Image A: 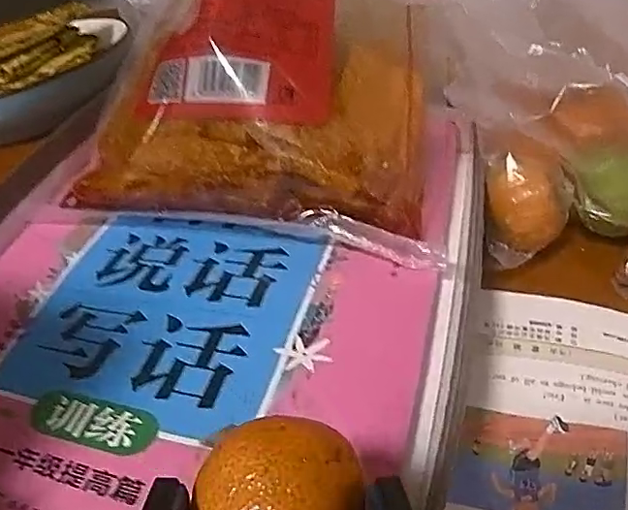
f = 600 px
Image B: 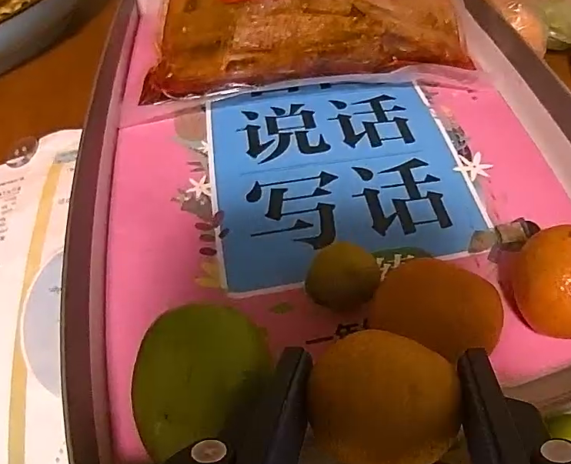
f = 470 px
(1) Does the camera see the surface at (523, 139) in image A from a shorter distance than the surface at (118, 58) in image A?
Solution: Yes.
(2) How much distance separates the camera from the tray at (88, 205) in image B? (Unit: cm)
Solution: Depth: 18.0 centimeters.
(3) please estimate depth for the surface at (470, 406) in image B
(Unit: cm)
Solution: About 9.2 centimeters.
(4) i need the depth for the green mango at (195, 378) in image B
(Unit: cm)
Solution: 11.9 centimeters or so.
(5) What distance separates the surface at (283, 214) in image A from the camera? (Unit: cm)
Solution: About 26.0 centimeters.
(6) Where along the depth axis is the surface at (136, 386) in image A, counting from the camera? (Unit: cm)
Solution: The depth is 20.1 centimeters.
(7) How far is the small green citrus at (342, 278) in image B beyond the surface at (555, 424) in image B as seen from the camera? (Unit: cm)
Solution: The small green citrus at (342, 278) in image B sits 4.2 centimeters further back.
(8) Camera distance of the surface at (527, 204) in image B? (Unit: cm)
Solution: 19.7 centimeters or so.
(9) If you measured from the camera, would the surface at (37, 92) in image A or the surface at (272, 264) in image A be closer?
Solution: I'd say the surface at (272, 264) in image A.
